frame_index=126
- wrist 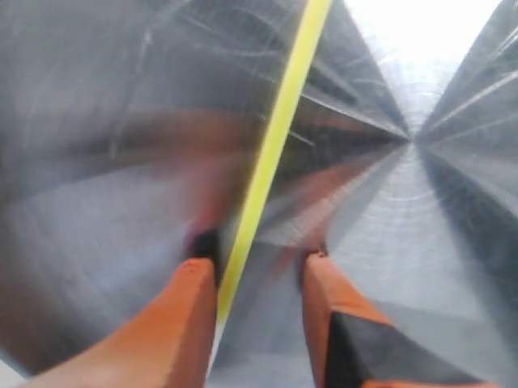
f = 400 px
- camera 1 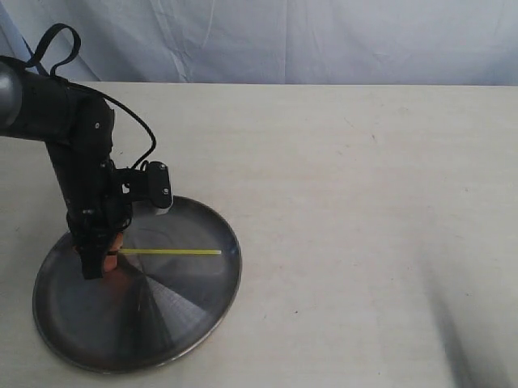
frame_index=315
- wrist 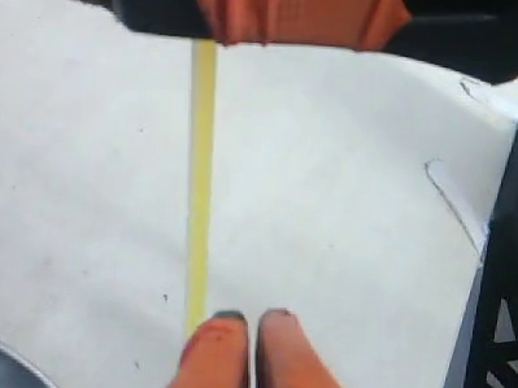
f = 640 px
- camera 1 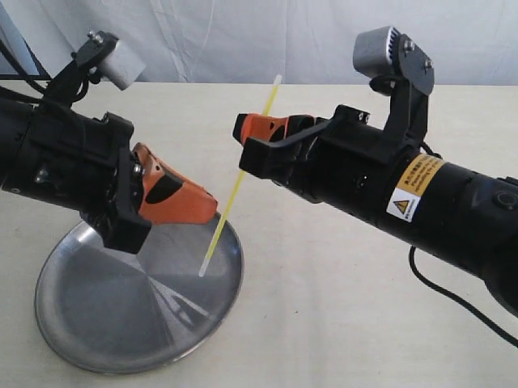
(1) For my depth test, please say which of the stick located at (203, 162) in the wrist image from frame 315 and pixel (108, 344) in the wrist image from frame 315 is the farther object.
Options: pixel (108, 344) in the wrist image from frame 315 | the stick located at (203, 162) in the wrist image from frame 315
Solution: the stick located at (203, 162) in the wrist image from frame 315
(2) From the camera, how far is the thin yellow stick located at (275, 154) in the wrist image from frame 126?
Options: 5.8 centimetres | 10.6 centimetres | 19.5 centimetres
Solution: 10.6 centimetres
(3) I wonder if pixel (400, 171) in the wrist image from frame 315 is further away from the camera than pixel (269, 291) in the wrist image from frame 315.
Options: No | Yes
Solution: Yes
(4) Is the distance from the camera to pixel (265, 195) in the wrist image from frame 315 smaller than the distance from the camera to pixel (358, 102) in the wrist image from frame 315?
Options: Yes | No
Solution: Yes
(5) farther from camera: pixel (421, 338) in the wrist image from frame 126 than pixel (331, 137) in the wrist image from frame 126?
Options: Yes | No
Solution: Yes
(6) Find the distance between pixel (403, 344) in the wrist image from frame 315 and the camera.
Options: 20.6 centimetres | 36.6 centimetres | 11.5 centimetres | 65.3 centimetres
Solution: 36.6 centimetres
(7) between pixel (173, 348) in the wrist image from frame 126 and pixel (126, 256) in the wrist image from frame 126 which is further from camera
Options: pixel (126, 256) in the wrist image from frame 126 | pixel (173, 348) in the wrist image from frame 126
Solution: pixel (126, 256) in the wrist image from frame 126
